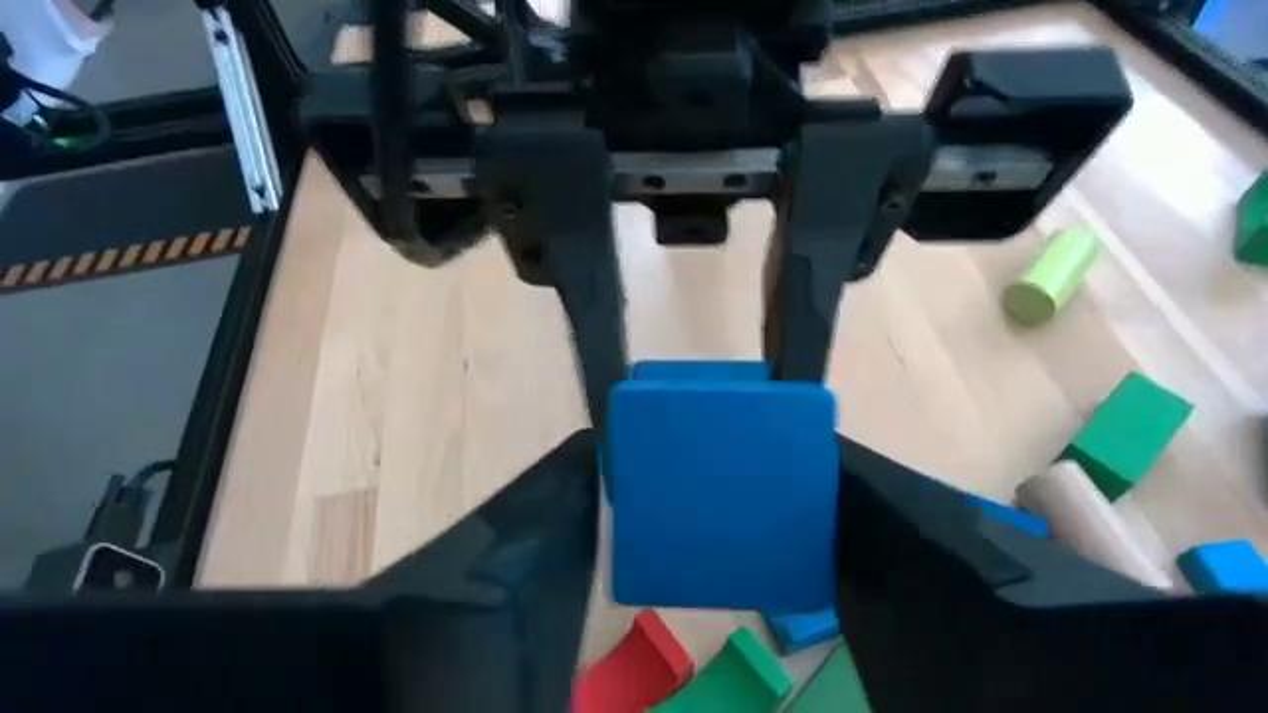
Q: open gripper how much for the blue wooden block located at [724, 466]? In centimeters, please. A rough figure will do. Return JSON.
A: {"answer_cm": 3}
